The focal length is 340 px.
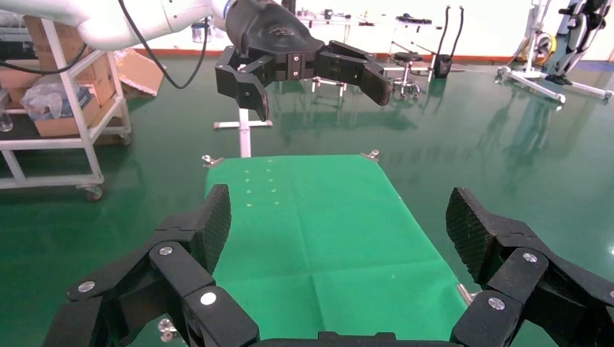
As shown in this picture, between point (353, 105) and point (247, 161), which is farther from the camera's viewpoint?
point (353, 105)

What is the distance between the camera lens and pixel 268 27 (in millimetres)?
354

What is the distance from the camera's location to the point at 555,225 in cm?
202.6

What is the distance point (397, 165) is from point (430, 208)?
534 mm

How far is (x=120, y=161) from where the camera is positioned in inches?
93.60

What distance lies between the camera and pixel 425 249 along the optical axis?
0.874 metres

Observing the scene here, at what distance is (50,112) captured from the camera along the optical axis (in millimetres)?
1668

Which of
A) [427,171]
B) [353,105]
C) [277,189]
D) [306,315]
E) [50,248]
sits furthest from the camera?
[353,105]

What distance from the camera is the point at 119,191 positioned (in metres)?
2.080

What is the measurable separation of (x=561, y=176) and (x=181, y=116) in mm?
3094

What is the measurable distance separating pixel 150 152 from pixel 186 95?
3.902ft

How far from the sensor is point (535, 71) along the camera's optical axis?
4.335m

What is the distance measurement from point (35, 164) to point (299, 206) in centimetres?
200.8

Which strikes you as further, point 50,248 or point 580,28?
point 580,28

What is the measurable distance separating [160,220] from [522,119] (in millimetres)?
3362

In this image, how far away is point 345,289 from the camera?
757 millimetres

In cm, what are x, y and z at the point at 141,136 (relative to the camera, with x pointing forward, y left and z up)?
(271.0, 128.7, 28.7)

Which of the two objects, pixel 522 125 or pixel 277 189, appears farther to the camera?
pixel 522 125

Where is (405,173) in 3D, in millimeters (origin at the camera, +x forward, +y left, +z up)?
(2494, -725, 0)

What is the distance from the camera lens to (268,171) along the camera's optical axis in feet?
3.883

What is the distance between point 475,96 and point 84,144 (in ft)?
12.199

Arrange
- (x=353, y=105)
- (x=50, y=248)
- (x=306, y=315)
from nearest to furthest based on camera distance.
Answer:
(x=306, y=315), (x=50, y=248), (x=353, y=105)

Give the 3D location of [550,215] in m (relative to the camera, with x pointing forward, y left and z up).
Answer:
(2.102, -1.545, -0.270)
